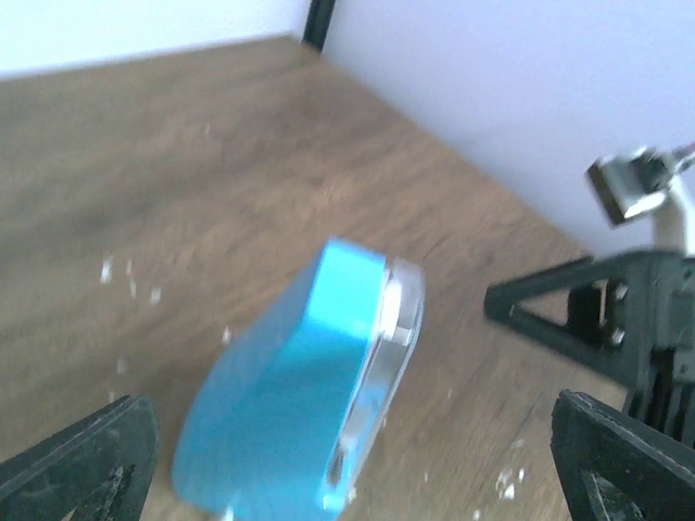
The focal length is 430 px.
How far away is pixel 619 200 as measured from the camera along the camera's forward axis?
0.242 metres

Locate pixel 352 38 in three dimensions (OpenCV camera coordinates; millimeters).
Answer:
(1, -394, 738)

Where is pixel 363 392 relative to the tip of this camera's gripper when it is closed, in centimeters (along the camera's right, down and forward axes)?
(0.4, 1.5, 7.1)

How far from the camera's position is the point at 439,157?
621mm

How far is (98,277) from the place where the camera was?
340 millimetres

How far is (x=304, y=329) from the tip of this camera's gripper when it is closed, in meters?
0.055

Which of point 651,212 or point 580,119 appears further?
point 580,119

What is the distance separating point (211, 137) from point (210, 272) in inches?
7.84

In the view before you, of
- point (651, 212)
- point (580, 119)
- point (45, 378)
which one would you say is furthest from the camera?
point (580, 119)

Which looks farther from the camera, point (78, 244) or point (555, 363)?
point (555, 363)

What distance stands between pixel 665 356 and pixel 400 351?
0.471ft

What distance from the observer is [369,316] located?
0.148m

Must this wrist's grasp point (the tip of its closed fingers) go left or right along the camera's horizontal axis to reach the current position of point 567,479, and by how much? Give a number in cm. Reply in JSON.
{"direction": "right", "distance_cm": 4.5}

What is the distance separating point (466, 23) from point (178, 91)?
414 millimetres

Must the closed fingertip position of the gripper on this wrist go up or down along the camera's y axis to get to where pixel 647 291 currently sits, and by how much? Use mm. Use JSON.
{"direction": "up", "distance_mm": 22}

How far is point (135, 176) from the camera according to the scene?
420 millimetres

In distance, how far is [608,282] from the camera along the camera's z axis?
0.670 feet

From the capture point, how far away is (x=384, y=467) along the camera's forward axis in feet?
1.032

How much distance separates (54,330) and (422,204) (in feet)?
1.316

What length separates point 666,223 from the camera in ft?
0.773

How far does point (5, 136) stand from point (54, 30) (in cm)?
15.1

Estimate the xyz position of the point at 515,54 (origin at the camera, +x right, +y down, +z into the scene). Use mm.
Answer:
(228, -292, 588)

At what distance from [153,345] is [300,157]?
0.953 feet

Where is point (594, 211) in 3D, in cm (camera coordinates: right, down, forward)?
(35.0, -7.7, 60.9)

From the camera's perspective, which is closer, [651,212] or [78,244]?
[651,212]

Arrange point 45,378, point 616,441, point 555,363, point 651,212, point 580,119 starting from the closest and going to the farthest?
point 616,441
point 651,212
point 45,378
point 555,363
point 580,119

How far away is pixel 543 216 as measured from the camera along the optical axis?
0.608 metres
